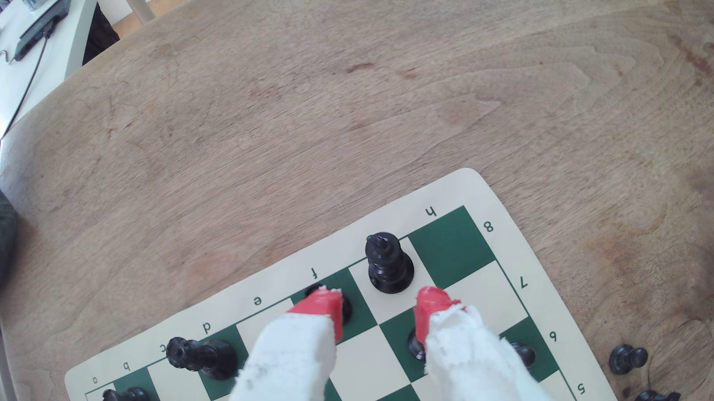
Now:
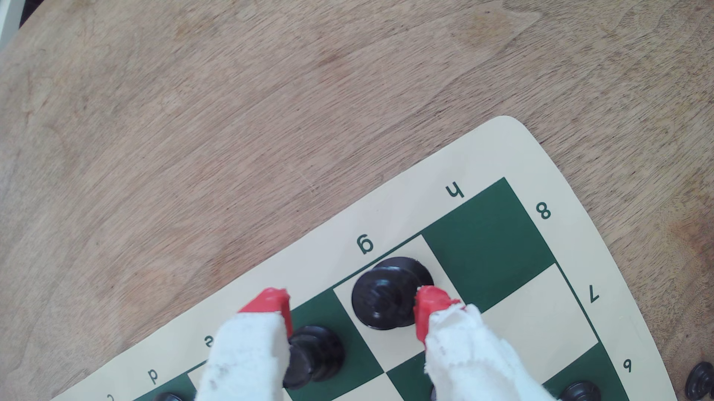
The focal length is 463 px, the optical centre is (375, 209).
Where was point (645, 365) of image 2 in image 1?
[568, 338]
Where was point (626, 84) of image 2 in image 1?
[558, 148]
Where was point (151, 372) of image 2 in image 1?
[205, 325]
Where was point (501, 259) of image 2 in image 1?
[458, 255]
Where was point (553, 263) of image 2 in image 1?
[494, 260]
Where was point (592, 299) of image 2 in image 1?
[523, 285]
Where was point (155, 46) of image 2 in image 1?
[232, 100]
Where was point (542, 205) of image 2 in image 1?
[488, 223]
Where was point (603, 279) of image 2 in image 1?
[531, 273]
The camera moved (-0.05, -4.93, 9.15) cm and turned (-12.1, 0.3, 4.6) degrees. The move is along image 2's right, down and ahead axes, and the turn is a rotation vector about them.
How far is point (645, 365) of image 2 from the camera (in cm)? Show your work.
Match in image 1: (568, 338)
Lens distortion: too large to triangulate
Depth ≈ 14.5 cm
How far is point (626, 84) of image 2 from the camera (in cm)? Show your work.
Match in image 1: (558, 148)
Lens distortion: too large to triangulate
Depth ≈ 16.5 cm
